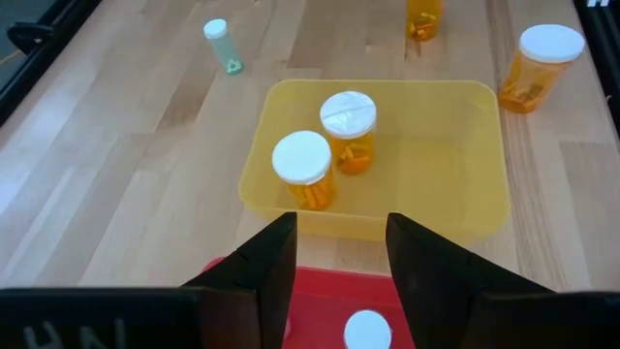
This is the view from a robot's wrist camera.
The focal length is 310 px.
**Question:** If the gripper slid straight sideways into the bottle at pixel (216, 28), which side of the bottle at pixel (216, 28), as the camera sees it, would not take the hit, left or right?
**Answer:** left

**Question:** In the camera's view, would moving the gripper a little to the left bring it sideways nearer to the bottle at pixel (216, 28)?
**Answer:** yes

